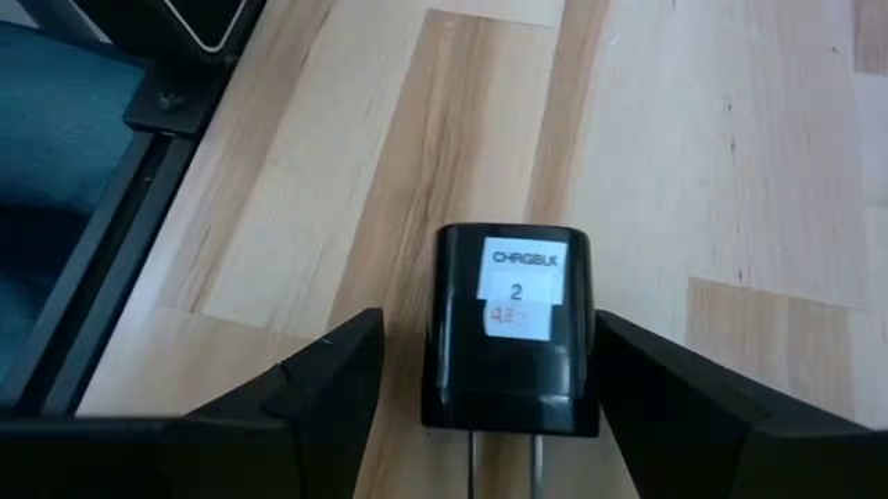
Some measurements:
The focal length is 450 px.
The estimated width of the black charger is 2.9 cm.
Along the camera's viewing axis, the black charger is 7.5 cm out.
